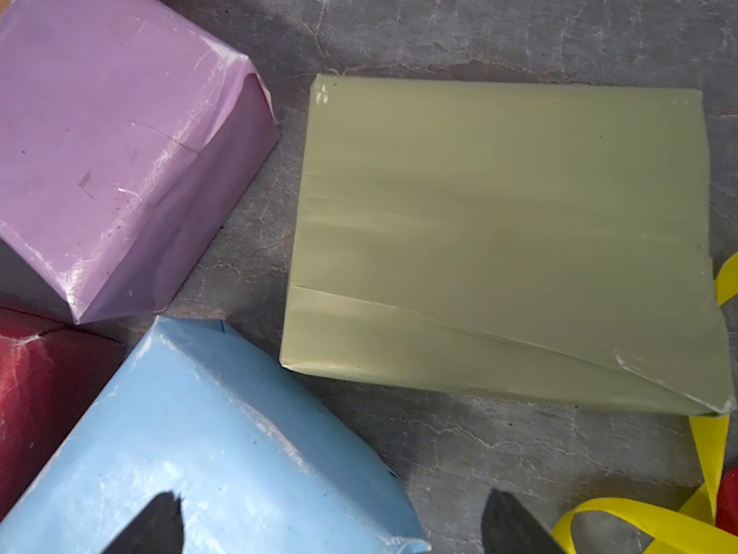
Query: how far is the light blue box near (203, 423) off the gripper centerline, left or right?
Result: left: 5.1 cm
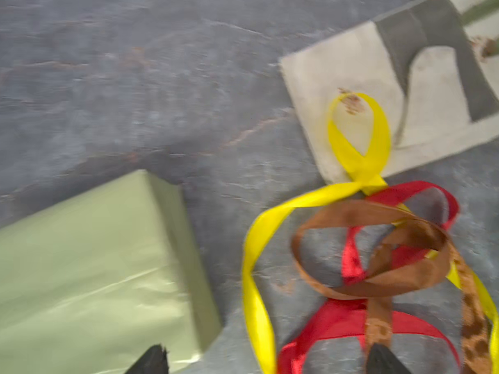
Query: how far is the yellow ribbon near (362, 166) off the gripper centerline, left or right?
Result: right: 8.2 cm
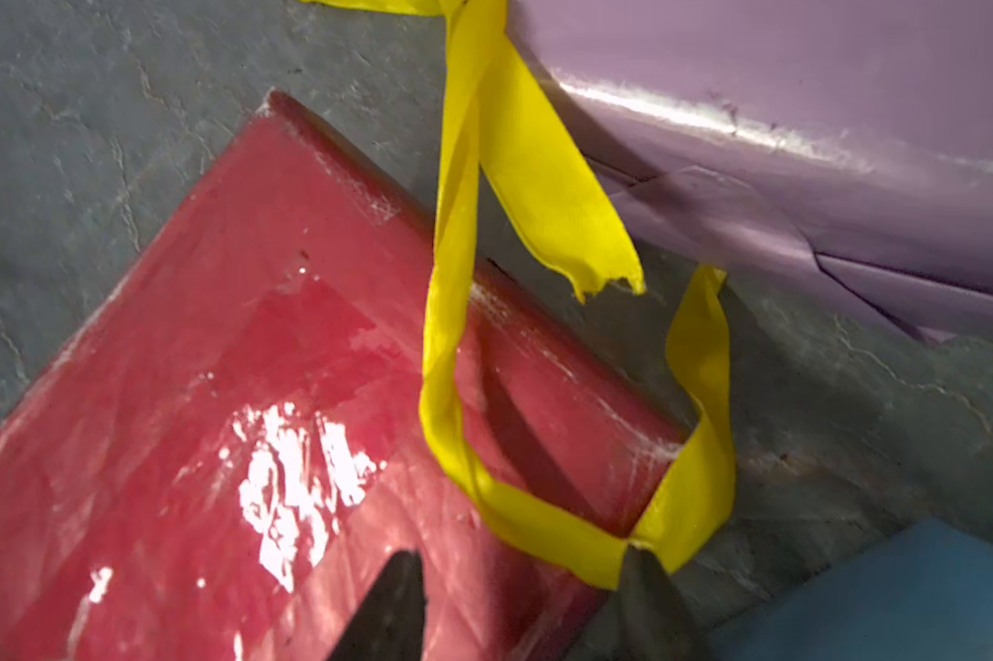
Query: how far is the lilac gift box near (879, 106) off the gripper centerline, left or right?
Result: right: 6.7 cm
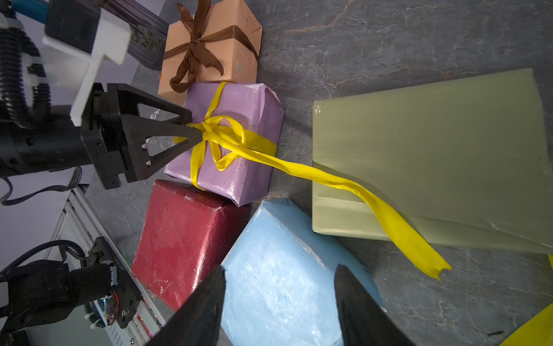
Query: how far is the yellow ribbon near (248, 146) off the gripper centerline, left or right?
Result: left: 3.6 cm
